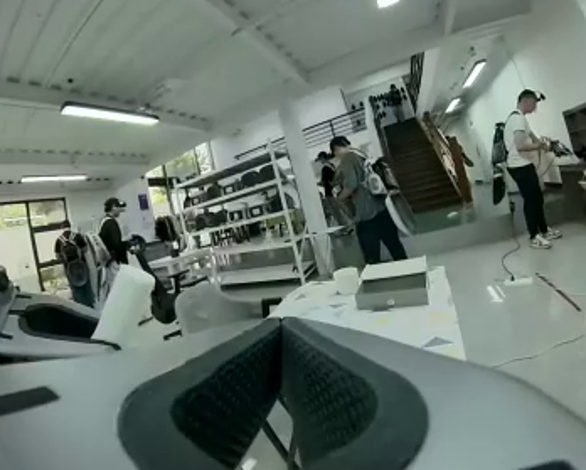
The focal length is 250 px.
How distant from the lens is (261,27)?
6.771ft

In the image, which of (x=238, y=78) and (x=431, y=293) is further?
(x=238, y=78)

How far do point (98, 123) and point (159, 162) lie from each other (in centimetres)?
154.9

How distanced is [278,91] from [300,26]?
4.114 feet

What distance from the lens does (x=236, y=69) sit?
107.71 inches

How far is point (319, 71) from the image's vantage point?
3.126 meters

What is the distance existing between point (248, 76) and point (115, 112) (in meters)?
1.764

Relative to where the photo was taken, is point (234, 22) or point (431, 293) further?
point (234, 22)

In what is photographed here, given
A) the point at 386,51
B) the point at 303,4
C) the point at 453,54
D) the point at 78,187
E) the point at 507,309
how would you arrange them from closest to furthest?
1. the point at 507,309
2. the point at 303,4
3. the point at 386,51
4. the point at 453,54
5. the point at 78,187

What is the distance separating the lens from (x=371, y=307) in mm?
851

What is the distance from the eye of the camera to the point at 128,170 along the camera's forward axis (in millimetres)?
4402

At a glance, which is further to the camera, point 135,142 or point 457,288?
point 135,142

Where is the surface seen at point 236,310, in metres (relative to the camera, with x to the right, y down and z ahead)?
(-0.285, 0.393, 1.287)

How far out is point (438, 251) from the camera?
3.146m

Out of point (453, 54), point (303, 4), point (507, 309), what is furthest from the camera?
point (453, 54)

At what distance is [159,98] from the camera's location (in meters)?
2.857

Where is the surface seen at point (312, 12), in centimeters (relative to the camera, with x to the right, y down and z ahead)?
(22.0, -222.8, 198.1)

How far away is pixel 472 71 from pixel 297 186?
366.2 centimetres

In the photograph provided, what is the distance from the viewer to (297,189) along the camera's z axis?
11.881 ft

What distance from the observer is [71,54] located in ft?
4.934

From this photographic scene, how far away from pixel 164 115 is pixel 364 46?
3.049 m

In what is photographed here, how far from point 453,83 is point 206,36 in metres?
4.828

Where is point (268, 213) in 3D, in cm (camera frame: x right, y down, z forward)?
(-33.4, -29.6, 345.6)
